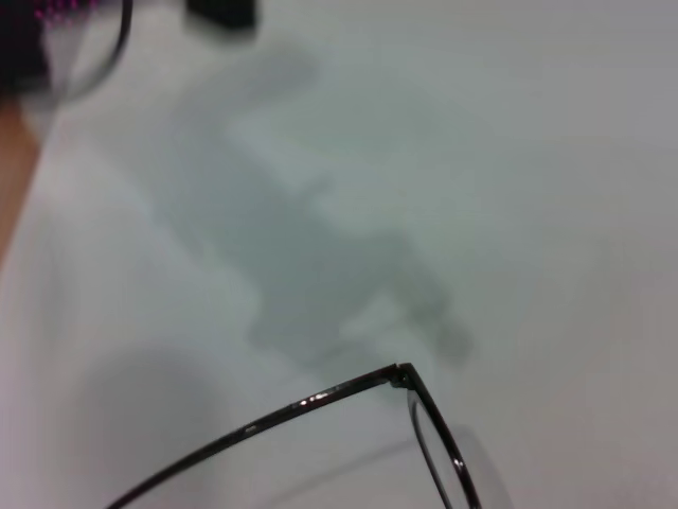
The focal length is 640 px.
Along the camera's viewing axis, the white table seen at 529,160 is 37.9 centimetres out.
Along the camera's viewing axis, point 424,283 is 33.2 centimetres out.
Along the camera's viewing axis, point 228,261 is 34.2 centimetres out.
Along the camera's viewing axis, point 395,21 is 45.7 centimetres out.
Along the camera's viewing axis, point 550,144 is 38.7 centimetres out.
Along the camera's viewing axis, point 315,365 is 30.6 centimetres out.
